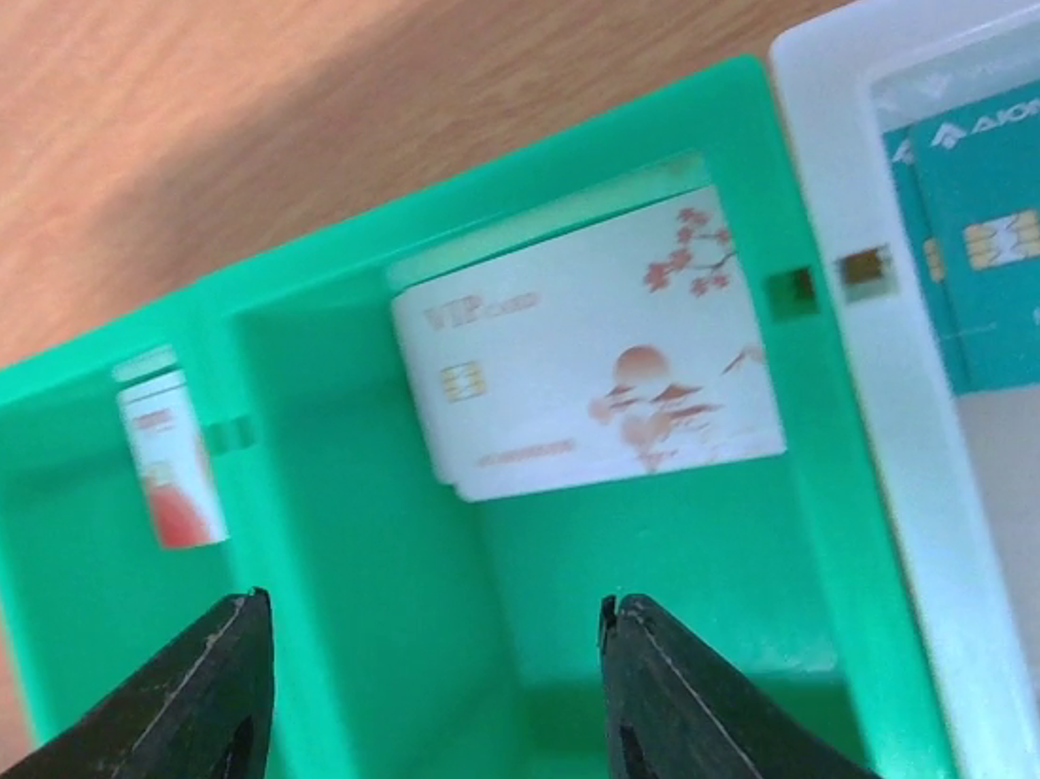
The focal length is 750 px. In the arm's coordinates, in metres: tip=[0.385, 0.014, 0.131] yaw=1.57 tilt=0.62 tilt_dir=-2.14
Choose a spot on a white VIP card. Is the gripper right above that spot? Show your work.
White VIP card: pixel (594, 354)
Spot straight below the gripper: (641, 468)
Gap right in the picture ~ -0.011 m
Gap up in the picture ~ 0.026 m
Picture right, in the arm's axes = (cos(yaw), sin(yaw)) = (cos(1.57), sin(1.57)) = (0.001, 1.000)
Picture up, in the arm's axes = (-sin(yaw), cos(yaw)) = (-1.000, 0.001)
Move = gap right * picture right + gap up * picture up = -0.011 * (0.001, 1.000) + 0.026 * (-1.000, 0.001) = (-0.026, -0.011) m
New position = tip + move = (0.385, 0.014) + (-0.026, -0.011) = (0.359, 0.003) m
Length of the move = sqrt((-0.026)**2 + (-0.011)**2) = 0.028 m
Lined up (within 0.02 m)? 0.028 >= 0.02, so no
